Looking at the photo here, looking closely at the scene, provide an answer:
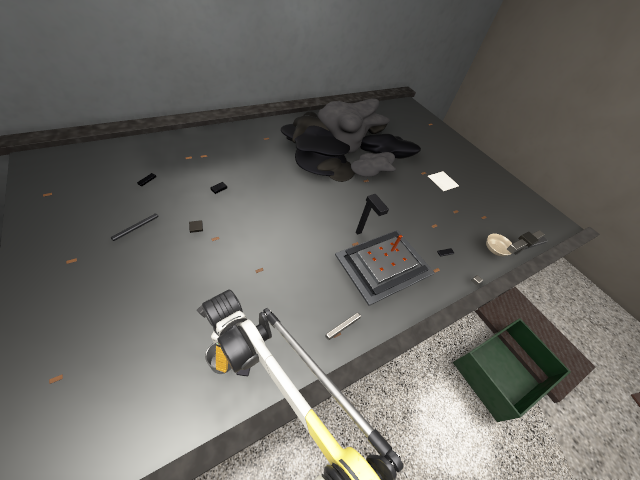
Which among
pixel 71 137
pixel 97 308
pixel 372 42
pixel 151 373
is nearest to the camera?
pixel 151 373

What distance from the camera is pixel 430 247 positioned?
1.549 metres

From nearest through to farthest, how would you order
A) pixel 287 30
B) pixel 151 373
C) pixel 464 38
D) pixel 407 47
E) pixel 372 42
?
pixel 151 373, pixel 287 30, pixel 372 42, pixel 407 47, pixel 464 38

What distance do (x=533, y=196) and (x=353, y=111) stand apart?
136.4 cm

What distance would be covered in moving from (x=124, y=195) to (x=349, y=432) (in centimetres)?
178.8

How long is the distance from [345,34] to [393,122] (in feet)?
2.367

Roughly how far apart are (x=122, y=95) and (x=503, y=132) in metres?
3.280

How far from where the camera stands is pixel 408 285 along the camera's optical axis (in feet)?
4.409

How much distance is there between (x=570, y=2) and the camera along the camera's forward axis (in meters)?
2.215

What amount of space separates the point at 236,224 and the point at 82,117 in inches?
47.02

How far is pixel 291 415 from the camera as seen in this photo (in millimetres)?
961

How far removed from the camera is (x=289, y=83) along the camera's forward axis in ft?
7.084

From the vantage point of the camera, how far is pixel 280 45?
6.335ft

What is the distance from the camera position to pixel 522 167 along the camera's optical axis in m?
2.865

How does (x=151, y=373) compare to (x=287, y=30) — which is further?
(x=287, y=30)

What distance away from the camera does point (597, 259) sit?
255.7 cm

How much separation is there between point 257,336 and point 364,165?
142.6 centimetres

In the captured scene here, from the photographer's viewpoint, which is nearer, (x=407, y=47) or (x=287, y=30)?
(x=287, y=30)

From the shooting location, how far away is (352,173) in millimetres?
1816

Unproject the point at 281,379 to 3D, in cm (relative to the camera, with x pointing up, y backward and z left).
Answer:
(-25.4, -52.3, 7.0)

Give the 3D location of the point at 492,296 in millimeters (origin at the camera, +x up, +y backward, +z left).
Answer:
(-270, -1375, -825)

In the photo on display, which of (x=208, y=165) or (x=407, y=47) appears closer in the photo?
(x=208, y=165)

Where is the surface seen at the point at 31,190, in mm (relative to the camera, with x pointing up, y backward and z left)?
(243, -1415, 1419)
